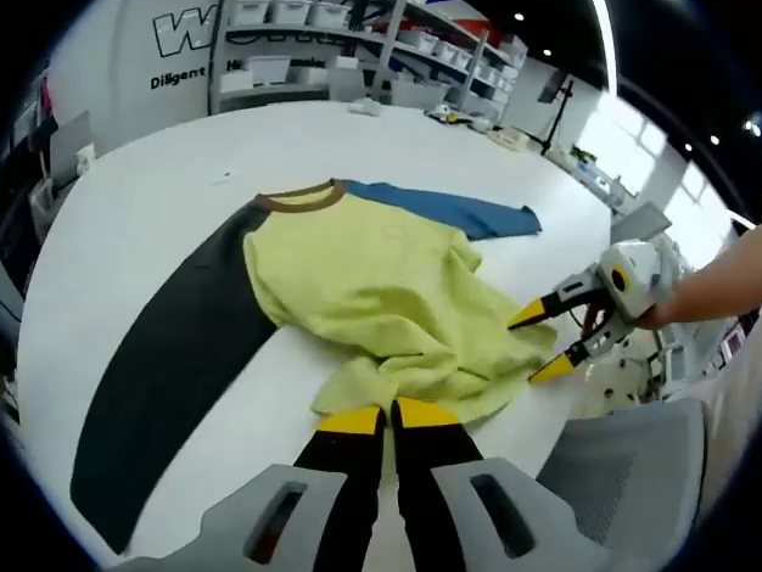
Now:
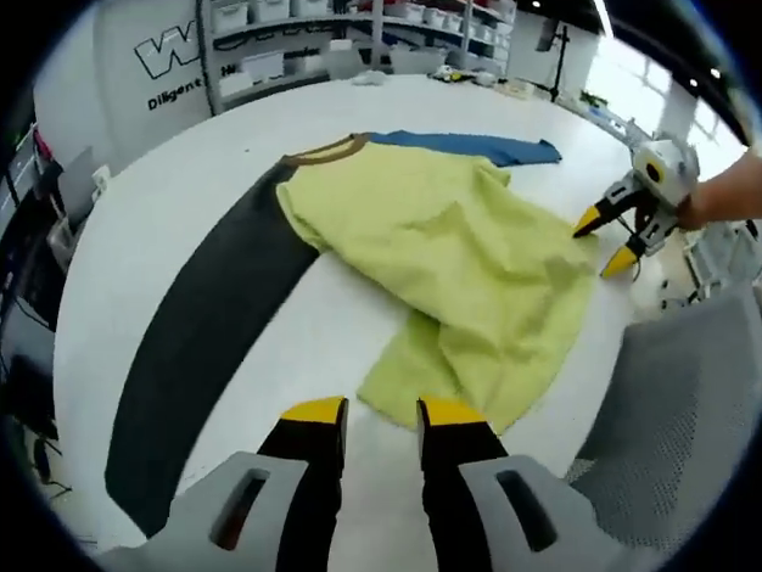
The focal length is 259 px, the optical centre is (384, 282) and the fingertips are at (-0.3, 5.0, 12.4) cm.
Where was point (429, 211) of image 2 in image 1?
[391, 286]
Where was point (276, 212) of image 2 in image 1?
[240, 268]
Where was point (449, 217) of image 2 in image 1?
[410, 296]
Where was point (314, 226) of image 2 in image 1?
[275, 293]
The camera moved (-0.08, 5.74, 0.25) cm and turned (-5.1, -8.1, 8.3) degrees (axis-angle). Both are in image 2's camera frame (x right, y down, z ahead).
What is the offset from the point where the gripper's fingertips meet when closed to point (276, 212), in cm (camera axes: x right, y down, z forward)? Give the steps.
In image 1: (240, 268)
Lens distortion: too large to triangulate
Depth by eye ≈ 25.6 cm
Right of the camera ≈ -11.7 cm
Down from the camera ≈ -7.6 cm
Offset = (right, down, depth) - fingertips = (-11.7, -7.6, 25.6) - (-0.3, 5.0, 12.4) = (-11.4, -12.6, 13.2) cm
Would the fingertips close on that exact spot? no
